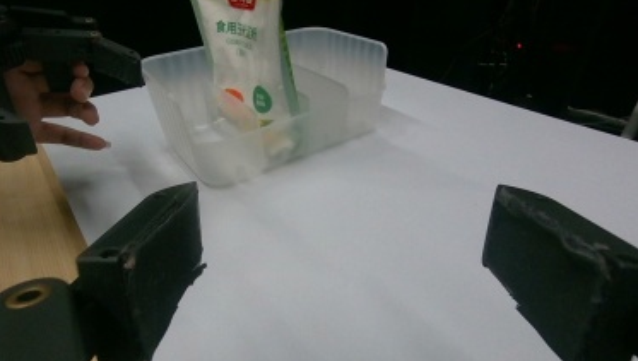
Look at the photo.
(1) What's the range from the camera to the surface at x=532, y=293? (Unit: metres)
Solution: Maybe 0.082 m.
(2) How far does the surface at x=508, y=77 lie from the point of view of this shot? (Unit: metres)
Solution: About 1.904 m from the camera.
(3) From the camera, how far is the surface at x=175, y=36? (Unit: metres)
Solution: Somewhere near 1.167 m.
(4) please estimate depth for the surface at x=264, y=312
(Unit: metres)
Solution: That's 0.231 m.
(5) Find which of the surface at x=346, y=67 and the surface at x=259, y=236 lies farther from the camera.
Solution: I think the surface at x=346, y=67.
